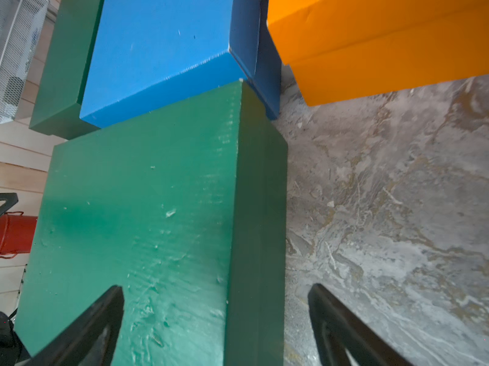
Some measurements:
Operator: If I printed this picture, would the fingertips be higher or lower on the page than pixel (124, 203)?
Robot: lower
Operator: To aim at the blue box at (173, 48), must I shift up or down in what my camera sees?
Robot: up
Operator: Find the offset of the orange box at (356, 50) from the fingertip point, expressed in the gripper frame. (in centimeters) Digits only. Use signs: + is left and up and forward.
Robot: [-9.7, 10.0, 10.8]
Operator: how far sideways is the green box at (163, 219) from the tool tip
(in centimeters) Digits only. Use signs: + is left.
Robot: 4.4
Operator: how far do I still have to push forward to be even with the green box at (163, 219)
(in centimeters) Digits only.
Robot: 6.8
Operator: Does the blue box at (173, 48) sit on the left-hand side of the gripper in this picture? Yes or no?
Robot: yes
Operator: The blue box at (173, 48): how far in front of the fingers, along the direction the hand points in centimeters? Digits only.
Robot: 17.0
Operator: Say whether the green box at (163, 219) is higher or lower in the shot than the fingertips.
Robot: higher
